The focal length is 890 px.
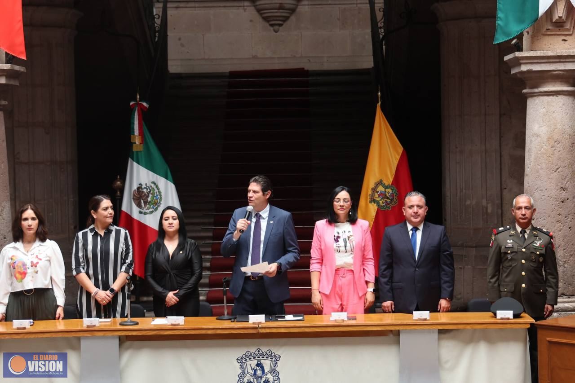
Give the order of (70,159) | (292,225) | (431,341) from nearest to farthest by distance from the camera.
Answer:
(431,341), (292,225), (70,159)

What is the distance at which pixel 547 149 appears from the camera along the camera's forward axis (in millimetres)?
6906

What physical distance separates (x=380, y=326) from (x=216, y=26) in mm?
11418

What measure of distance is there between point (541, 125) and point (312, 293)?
2318 millimetres

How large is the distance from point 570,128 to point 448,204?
2571mm

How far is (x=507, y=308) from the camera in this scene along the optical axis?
18.3ft

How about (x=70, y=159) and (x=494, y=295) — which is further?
(x=70, y=159)

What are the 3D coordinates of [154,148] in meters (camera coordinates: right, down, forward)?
(-1.38, -0.44, 9.18)

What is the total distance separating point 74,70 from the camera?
36.1 ft

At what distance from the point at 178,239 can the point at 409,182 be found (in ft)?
9.90

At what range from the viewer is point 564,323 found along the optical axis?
5.32 metres

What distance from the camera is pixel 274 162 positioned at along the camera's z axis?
12242mm

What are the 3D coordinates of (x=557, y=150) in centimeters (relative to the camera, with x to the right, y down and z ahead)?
(210, -32, 689)

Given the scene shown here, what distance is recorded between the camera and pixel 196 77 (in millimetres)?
15398

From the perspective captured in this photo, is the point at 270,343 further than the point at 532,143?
No

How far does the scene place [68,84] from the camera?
31.4 feet

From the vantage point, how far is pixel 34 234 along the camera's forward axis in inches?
244

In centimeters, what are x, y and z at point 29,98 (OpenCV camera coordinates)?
(-272, -98, 934)

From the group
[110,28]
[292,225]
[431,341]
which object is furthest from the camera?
[110,28]

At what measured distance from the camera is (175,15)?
16.0m

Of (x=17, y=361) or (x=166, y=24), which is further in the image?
(x=166, y=24)

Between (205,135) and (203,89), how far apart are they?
6.33 feet

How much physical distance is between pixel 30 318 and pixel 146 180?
10.1 ft
